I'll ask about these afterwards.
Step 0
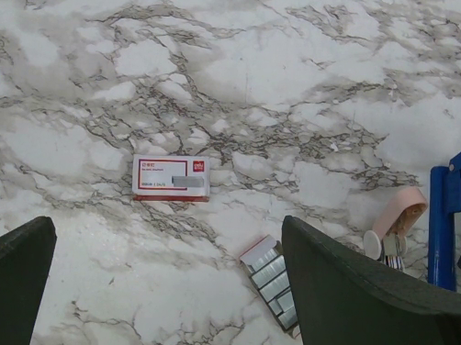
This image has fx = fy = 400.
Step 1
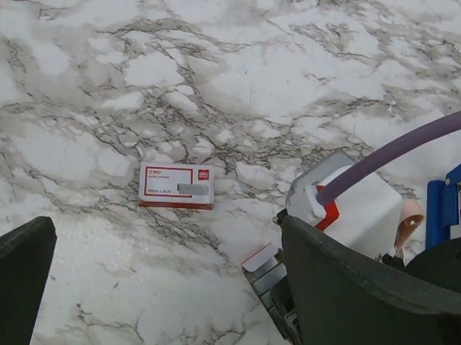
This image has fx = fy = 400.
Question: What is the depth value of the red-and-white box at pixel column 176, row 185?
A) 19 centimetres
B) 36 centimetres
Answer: B)

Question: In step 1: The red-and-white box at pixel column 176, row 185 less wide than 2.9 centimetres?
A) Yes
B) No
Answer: B)

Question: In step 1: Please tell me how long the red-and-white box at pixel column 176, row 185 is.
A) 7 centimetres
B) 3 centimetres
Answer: A)

